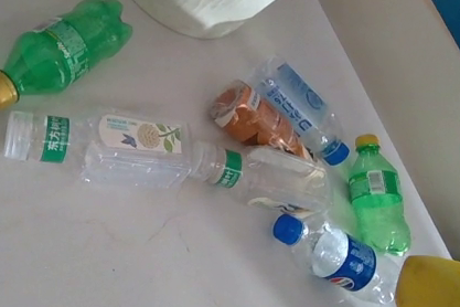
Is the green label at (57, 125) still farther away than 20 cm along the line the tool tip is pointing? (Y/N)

Y

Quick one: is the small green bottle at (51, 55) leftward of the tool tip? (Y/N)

Y

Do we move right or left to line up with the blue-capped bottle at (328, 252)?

right

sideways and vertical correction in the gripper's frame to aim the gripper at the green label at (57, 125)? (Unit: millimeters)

left: 100 mm, down: 91 mm

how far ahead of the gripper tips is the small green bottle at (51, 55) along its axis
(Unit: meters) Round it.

about 0.29 m

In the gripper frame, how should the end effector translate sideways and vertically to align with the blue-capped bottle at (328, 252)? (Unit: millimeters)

right: 165 mm, down: 261 mm

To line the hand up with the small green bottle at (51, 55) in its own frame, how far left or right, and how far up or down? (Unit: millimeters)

left: 107 mm, down: 40 mm

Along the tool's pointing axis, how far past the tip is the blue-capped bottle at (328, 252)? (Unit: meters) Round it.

about 0.29 m

